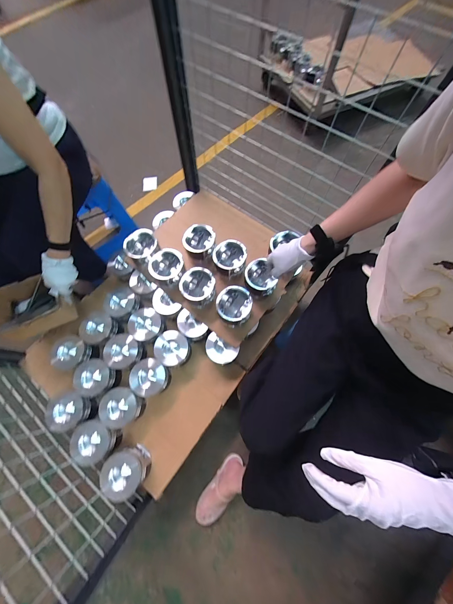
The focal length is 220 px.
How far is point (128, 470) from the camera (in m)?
0.625
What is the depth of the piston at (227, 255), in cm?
79.0
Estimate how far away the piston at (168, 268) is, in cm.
77.7
